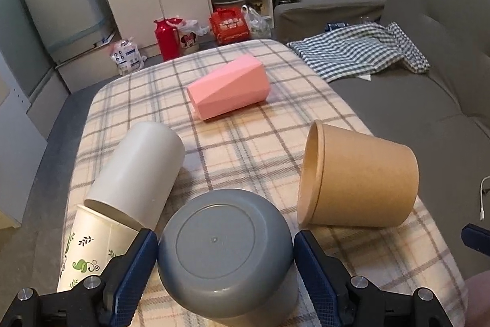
[request] Were the photo printed and hung upside down on a wall, which of the white cup at (138, 172) or the leaf-printed paper cup at (90, 256) would be seen nearer the floor?
[reply] the white cup
[request] Drag the leaf-printed paper cup at (90, 256) horizontally toward the nearest side edge of the frame. Which of its sides is at the front, left or right?
[reply] left
[request] Compared with the brown paper cup at (355, 176), does the pink faceted cup at (230, 88) need the focus ring turned more toward infinity?
[reply] yes
[request] Would lifting the white cup at (138, 172) straight up in the picture leave it on the right side of the image?
[reply] no
[request] Would the pink faceted cup at (230, 88) need a longer hook than the brown paper cup at (355, 176) to pull it in to the camera?
[reply] yes
[request] The white cup at (138, 172) would end up on which side, right or left, if the picture were turned through 360°?
[reply] left
